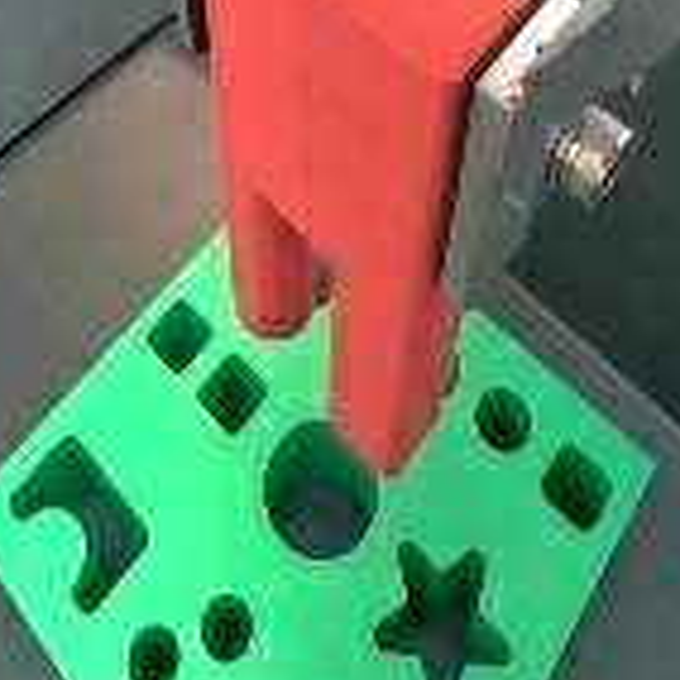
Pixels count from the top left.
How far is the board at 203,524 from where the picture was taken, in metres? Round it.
0.34 metres
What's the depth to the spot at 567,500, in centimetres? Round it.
39 centimetres
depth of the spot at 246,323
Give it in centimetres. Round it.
20 centimetres
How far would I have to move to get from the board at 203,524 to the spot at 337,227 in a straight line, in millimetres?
225 millimetres
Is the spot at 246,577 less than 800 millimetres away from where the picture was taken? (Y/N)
Y
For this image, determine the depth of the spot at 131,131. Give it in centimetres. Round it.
52 centimetres
